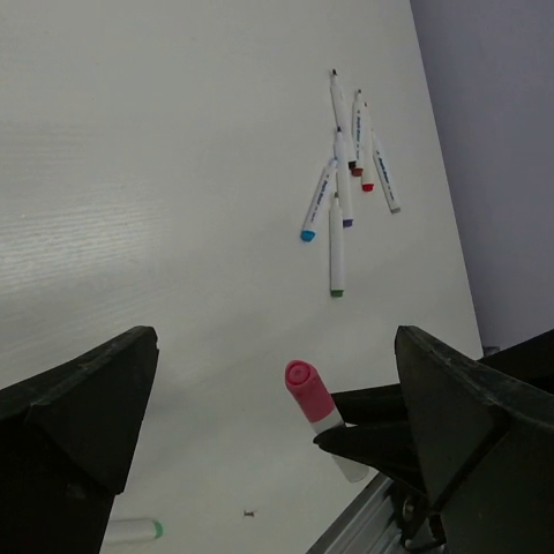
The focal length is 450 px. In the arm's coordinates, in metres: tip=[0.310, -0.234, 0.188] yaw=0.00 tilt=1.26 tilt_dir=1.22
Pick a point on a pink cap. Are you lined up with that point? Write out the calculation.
Pink cap: at (304, 383)
Spot straight below the gripper: (68, 355)
Error right in the image ~ 0.022 m
Error up in the image ~ -0.016 m
Image right, in the arm's axes = (cos(yaw), sin(yaw)) = (cos(0.00), sin(0.00)) = (1.000, 0.000)
Image up, in the arm's axes = (-sin(yaw), cos(yaw)) = (0.000, 1.000)
Move = error right * image right + error up * image up = 0.022 * (1.000, 0.000) + (-0.016) * (0.000, 1.000) = (0.022, -0.016) m
Goal = tip + move = (0.310, -0.234) + (0.022, -0.016) = (0.332, -0.250) m
Distance to move = sqrt(0.022**2 + (-0.016)**2) = 0.027 m
Lined up (within 0.02 m)? 0.027 >= 0.02, so no
